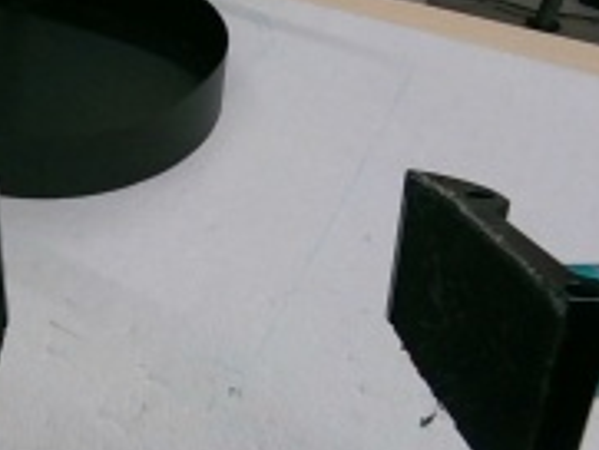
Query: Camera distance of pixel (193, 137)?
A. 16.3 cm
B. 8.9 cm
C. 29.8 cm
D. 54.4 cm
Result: C. 29.8 cm
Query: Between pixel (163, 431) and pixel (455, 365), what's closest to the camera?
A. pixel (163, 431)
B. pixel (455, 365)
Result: B. pixel (455, 365)
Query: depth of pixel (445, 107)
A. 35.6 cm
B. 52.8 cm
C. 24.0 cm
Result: A. 35.6 cm
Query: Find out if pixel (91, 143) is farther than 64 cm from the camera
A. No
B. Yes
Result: A. No
